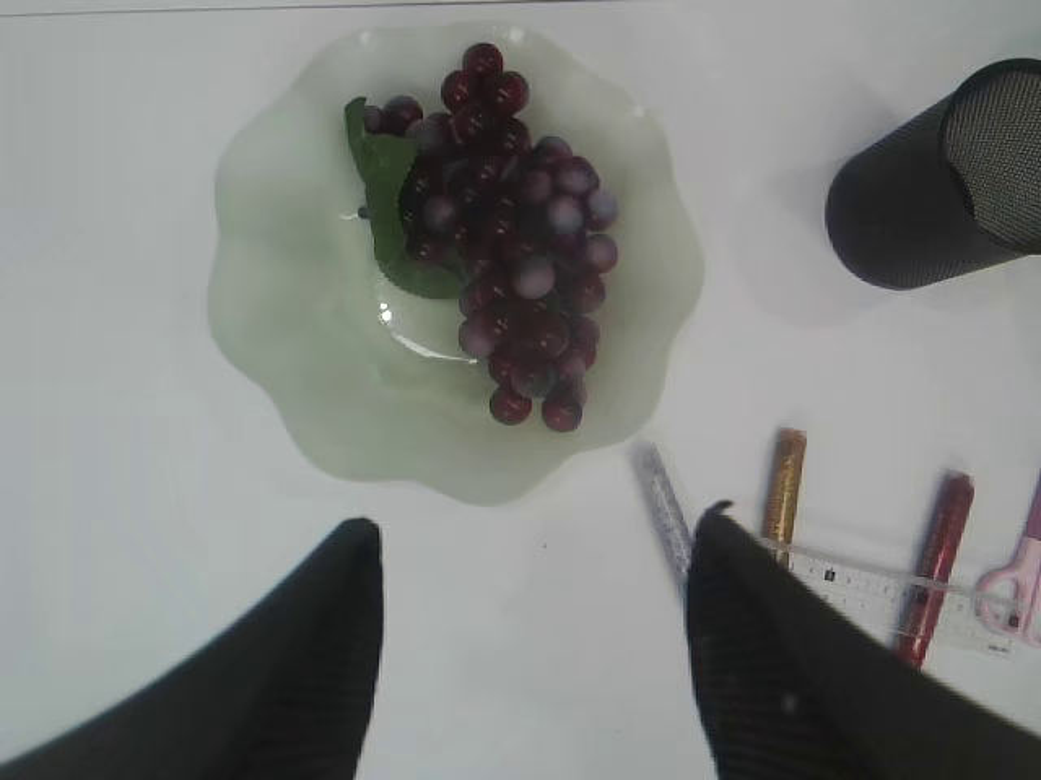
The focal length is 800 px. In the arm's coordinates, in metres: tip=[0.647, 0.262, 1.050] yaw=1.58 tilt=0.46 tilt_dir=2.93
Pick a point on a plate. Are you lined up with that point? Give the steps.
Plate: at (293, 376)
Where the gripper would land: (472, 481)
Gap right in the picture ~ -0.079 m
Gap up in the picture ~ 0.046 m
Picture right, in the arm's axes = (cos(yaw), sin(yaw)) = (cos(1.58), sin(1.58)) = (-0.009, 1.000)
Picture up, in the arm's axes = (-sin(yaw), cos(yaw)) = (-1.000, -0.009)
Move = gap right * picture right + gap up * picture up = -0.079 * (-0.009, 1.000) + 0.046 * (-1.000, -0.009) = (-0.045, -0.079) m
Goal = tip + move = (0.647, 0.262) + (-0.045, -0.079) = (0.602, 0.183) m
Distance to move = sqrt((-0.045)**2 + (-0.079)**2) = 0.091 m
Lined up (within 0.02 m)? 0.091 >= 0.02, so no
